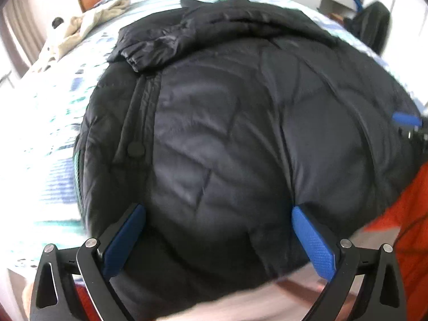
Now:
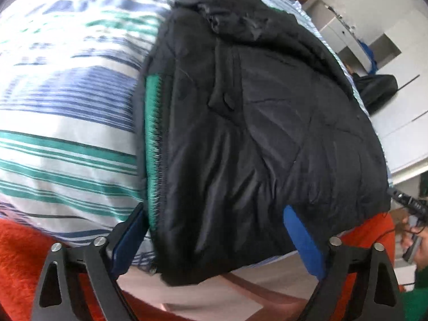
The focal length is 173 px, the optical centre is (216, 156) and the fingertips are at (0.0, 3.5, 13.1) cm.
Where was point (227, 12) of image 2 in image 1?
[143, 44]
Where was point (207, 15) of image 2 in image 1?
[127, 59]
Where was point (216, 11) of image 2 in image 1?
[133, 51]
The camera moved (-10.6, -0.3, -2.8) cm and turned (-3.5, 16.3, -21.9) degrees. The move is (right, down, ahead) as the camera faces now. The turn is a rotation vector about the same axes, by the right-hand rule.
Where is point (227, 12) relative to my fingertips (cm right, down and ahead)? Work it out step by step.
In image 1: (143, 44)
Lens distortion: too large to triangulate
Estimated depth ≈ 16.8 cm
Right of the camera ≈ 1.5 cm
Down from the camera ≈ -18.8 cm
Offset = (right, down, depth) − fingertips = (1.5, -18.8, 16.8) − (0.0, 3.5, 13.1) = (1.5, -22.3, 3.7) cm
Between the fingers? no
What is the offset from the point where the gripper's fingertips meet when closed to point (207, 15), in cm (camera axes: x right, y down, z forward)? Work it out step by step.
In image 1: (127, 59)
Lens distortion: too large to triangulate
Estimated depth ≈ 16.2 cm
Right of the camera ≈ -1.1 cm
Down from the camera ≈ -17.5 cm
Offset = (right, down, depth) − fingertips = (-1.1, -17.5, 16.2) − (0.0, 3.5, 13.1) = (-1.1, -21.0, 3.1) cm
Between the fingers? no
